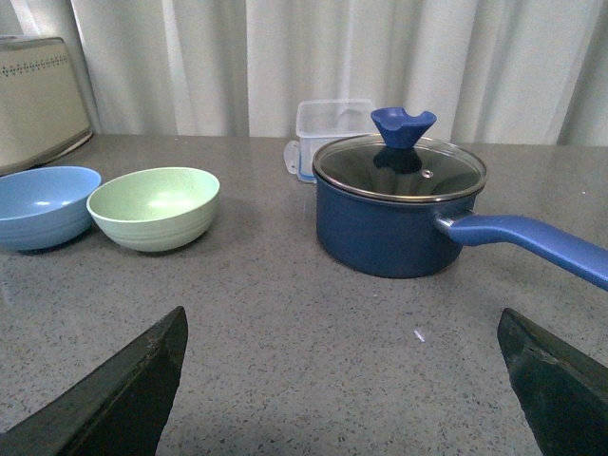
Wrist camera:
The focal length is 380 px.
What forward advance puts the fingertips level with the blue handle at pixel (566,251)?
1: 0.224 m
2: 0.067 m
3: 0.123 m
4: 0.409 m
3
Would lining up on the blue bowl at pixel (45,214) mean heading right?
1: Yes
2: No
2
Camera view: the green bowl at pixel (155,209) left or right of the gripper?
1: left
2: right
1
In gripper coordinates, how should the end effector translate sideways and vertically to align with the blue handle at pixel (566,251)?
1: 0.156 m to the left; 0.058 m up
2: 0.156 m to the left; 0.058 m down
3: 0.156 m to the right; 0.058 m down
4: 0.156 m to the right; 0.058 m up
3
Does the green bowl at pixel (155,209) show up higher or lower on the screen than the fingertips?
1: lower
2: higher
2
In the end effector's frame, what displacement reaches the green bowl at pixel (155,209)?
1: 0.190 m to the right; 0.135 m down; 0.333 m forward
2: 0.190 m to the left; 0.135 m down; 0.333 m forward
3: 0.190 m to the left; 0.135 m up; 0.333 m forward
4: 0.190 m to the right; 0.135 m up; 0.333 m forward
2
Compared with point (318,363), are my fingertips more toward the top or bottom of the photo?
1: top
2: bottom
1
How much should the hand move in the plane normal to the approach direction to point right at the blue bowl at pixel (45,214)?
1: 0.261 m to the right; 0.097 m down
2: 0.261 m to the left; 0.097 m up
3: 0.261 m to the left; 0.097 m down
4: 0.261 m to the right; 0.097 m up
3
